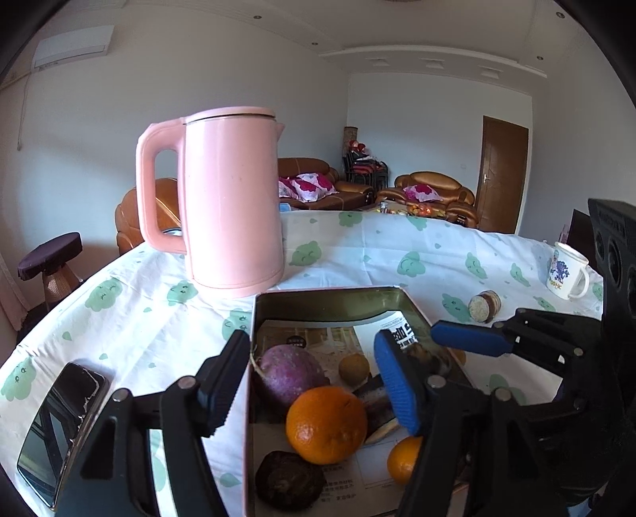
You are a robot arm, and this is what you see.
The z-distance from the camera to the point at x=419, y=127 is 340.5 cm.
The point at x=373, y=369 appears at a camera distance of 19.9 cm.
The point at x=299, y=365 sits 14.5 cm from the camera.
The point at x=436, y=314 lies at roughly 27.0 cm from the camera.
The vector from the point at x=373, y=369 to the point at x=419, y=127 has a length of 453.9 cm.
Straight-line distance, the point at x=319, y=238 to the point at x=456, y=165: 420.3 cm.
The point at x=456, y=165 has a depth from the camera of 332.3 cm.
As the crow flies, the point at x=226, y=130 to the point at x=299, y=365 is 23.5 cm.
